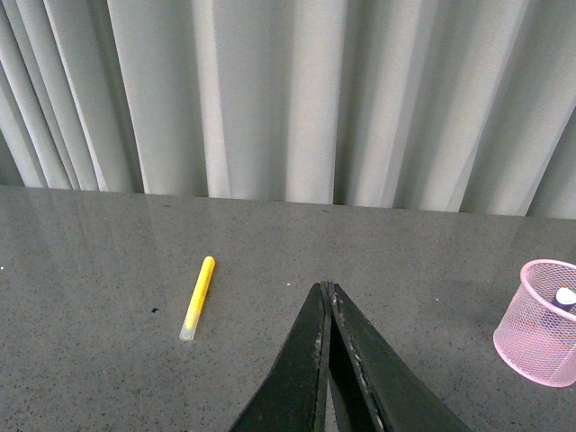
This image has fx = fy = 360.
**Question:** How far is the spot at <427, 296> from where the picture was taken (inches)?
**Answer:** 18.3 in

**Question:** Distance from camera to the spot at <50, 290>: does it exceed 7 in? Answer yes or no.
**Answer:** yes

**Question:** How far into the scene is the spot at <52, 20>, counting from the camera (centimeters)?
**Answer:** 48.7 cm

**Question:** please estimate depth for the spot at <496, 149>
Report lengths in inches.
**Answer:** 24.9 in

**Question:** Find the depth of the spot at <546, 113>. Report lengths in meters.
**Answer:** 0.556 m

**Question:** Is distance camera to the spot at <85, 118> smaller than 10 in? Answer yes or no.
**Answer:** no

